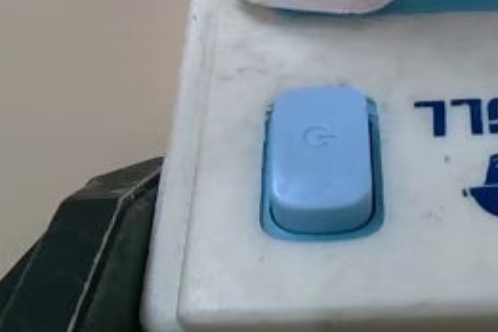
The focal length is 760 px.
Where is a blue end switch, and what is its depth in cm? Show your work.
Location: (319, 159)
Endpoints: (264, 161), (378, 161)
Apparent span = 378 - 264 = 114 px
Physical span ≈ 1.2 cm
Distance from the camera = focal length × physical span / apparent span = 760 × 1.2 / 114 = 8.0 cm
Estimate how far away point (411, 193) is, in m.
0.077
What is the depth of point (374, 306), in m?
0.069
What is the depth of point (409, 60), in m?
0.089
